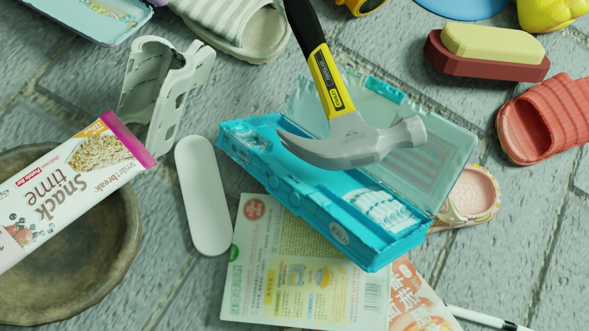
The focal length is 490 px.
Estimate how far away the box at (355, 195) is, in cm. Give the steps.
Edges: (224, 121), (396, 258)
Real size parallel to the image plane ~ 22.6 cm
Size in the image = sqrt((396 - 224)**2 + (258 - 121)**2) = 220 px
Distance from the camera = focal length * real size / size in the image = 490 * 22.6 / 220 = 50.3 cm
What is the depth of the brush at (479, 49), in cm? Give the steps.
Edges: (423, 48), (549, 61)
Real size parallel to the image plane ~ 17.1 cm
Size in the image = sqrt((549 - 423)**2 + (61 - 48)**2) = 127 px
Distance from the camera = focal length * real size / size in the image = 490 * 17.1 / 127 = 66.0 cm
